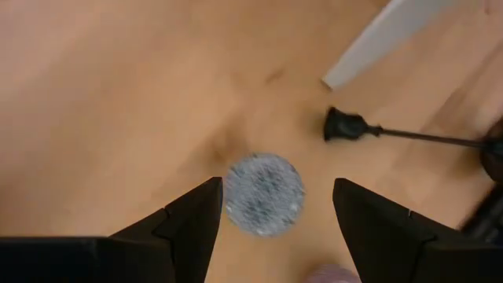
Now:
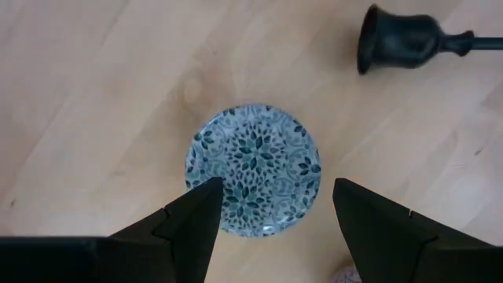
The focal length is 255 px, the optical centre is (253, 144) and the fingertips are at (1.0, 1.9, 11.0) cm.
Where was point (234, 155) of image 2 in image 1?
[255, 182]
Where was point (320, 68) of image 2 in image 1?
[302, 136]
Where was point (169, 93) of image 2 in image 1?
[204, 140]
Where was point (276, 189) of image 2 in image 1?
[278, 204]
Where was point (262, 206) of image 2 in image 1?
[269, 214]
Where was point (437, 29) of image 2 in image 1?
[364, 122]
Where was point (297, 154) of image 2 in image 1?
[291, 183]
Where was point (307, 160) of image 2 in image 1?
[297, 188]
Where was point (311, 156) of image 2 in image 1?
[299, 185]
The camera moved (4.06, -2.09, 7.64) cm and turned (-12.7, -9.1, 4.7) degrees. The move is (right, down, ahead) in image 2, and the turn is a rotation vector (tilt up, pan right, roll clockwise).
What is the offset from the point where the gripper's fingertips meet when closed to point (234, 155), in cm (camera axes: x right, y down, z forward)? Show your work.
Match in image 1: (255, 182)
Lens distortion: small
Corrected for the turn = (255, 182) rotated by (12.7, 9.1, -4.7) degrees = (297, 123)
Parallax in x = 297 - 234 = 63 px
Pixels from centre = 297 - 253 = 44 px
Depth = (focal length * move right - pixels from centre * move ahead) / parallax = (255 * 4.06 - 44 * 7.64) / 63 = (1035.3 - 336.16) / 63 = 699.14 / 63 = 11.1 cm
Right of the camera = (x - centre x) * depth / focal length = (234 - 253) * 11.1 / 255 = -0.8 cm
Down from the camera = (y - centre y) * depth / focal length = (155 - 144) * 11.1 / 255 = 0.5 cm
From the fingertips = (right, down, depth) - fingertips = (-0.8, 0.5, 11.1) - (1.0, 1.9, 11.0) = (-1.8, -1.4, 0.1) cm
If I closed now, would that point be between the fingertips? maybe
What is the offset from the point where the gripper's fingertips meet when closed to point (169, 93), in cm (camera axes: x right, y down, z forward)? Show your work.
Match in image 1: (204, 140)
Lens distortion: small
Corrected for the turn = (204, 140) rotated by (12.7, 9.1, -4.7) degrees = (242, 85)
Parallax in x = 242 - 169 = 73 px
Pixels from centre = 242 - 253 = -11 px
Depth = (focal length * move right - pixels from centre * move ahead) / parallax = (255 * 4.06 - (-11) * 7.64) / 73 = (1035.3 - (-84.04)) / 73 = 1119.34 / 73 = 15.3 cm
Right of the camera = (x - centre x) * depth / focal length = (169 - 253) * 15.3 / 255 = -5.0 cm
Down from the camera = (y - centre y) * depth / focal length = (93 - 144) * 15.3 / 255 = -3.1 cm
From the fingertips = (right, down, depth) - fingertips = (-5.0, -3.1, 15.3) - (1.0, 1.9, 11.0) = (-6.0, -5.0, 4.3) cm
If I closed now, would that point be between the fingertips? no
